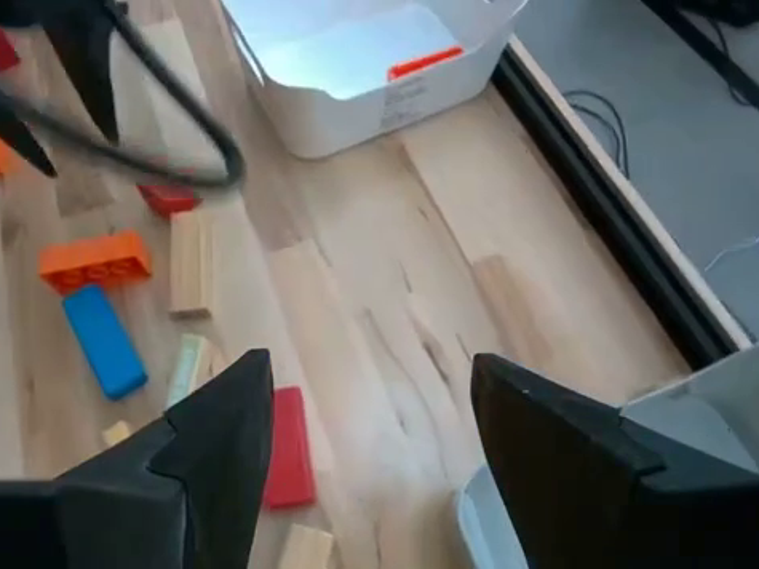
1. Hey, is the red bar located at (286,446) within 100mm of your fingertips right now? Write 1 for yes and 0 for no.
0
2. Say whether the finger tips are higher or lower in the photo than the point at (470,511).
higher
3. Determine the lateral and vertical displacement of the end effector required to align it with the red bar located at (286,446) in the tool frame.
34mm to the left; 126mm down
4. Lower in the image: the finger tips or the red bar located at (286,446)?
the red bar located at (286,446)
